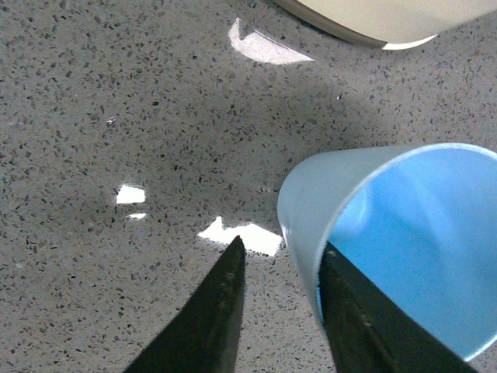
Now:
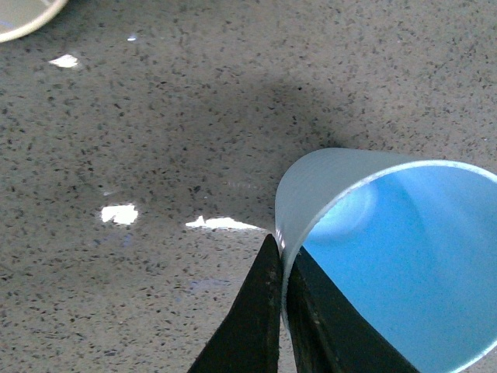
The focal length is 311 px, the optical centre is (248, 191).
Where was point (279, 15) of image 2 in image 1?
out of view
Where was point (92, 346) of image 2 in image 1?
hidden
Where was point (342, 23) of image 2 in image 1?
out of view
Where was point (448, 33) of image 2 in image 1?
out of view
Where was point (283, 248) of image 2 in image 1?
on the gripper
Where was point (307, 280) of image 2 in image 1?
on the gripper
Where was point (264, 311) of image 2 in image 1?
on the gripper
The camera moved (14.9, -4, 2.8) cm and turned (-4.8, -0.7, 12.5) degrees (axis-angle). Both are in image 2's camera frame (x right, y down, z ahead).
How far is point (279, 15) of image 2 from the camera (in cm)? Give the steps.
Match in image 1: out of view, so can't triangulate
Depth by eye ≈ 15.7 cm
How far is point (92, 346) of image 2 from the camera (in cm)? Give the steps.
Match in image 1: hidden, so can't triangulate
Depth by eye ≈ 16.6 cm
